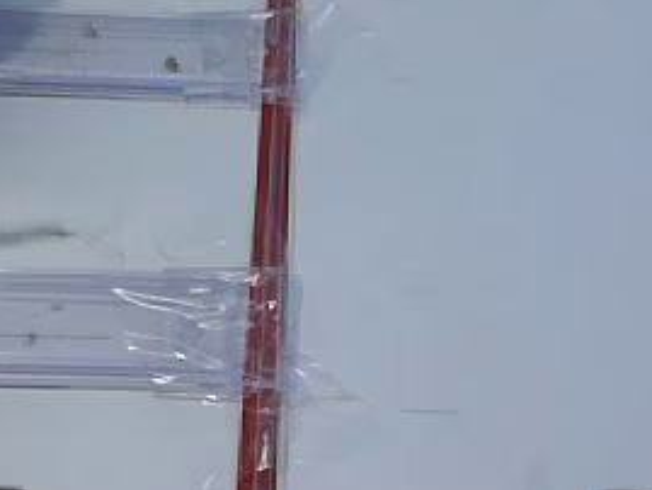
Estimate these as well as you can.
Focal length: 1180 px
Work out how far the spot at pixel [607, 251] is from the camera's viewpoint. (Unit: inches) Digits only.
14.1
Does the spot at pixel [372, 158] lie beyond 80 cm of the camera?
no
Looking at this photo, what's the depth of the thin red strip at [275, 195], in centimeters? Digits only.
36.6
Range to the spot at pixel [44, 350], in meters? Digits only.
0.330
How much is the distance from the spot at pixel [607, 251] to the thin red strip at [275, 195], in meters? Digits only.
0.102
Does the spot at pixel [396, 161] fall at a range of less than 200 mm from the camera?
no
